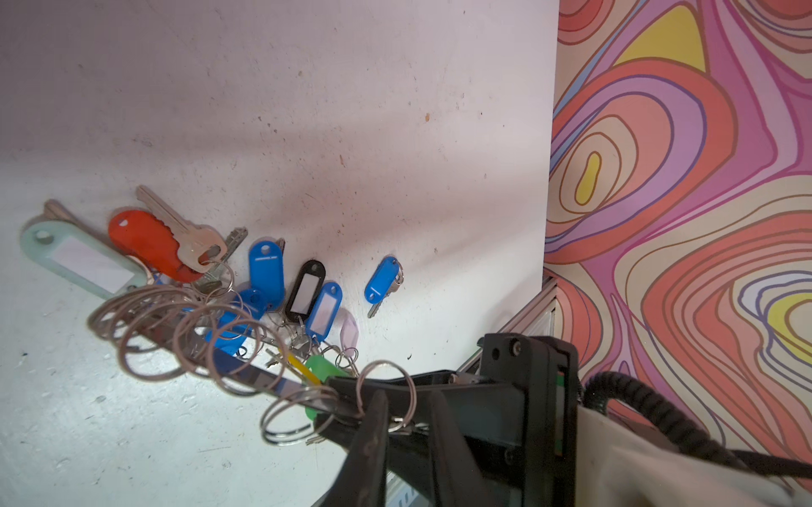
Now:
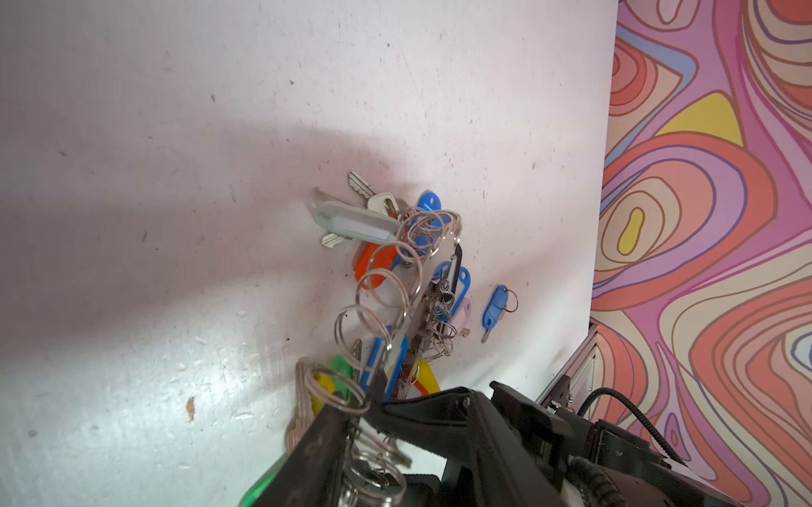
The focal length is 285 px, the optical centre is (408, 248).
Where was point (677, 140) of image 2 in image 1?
[635, 70]
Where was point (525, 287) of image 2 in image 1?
[432, 255]
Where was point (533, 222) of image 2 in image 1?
[435, 183]
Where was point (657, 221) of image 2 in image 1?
[614, 165]
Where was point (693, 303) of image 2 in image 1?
[647, 252]
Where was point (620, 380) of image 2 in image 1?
[577, 331]
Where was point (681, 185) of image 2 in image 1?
[638, 123]
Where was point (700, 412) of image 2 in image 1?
[650, 359]
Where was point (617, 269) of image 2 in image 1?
[574, 221]
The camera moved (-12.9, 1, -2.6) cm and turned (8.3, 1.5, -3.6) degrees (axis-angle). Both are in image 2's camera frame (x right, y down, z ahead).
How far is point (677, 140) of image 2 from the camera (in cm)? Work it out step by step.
Same point in image 1: (635, 70)
Lens distortion: small, but non-square pixels can throw off triangulation
Estimated depth ≈ 52.3 cm
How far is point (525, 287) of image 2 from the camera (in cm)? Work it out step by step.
Same point in image 1: (432, 255)
Lens distortion: small
Corrected for the turn = (432, 255) rotated by (-8.3, -1.5, 3.6) degrees = (423, 298)
Parallax in x = 423 - 525 = -102 px
Pixels from centre = 423 - 408 = 15 px
Depth = (focal length * move right - pixels from centre * move ahead) / parallax = (285 * (-12.9) - 15 * (-2.6)) / (-102) = (-3676.5 - (-39)) / (-102) = -3637.5 / (-102) = 35.7 cm
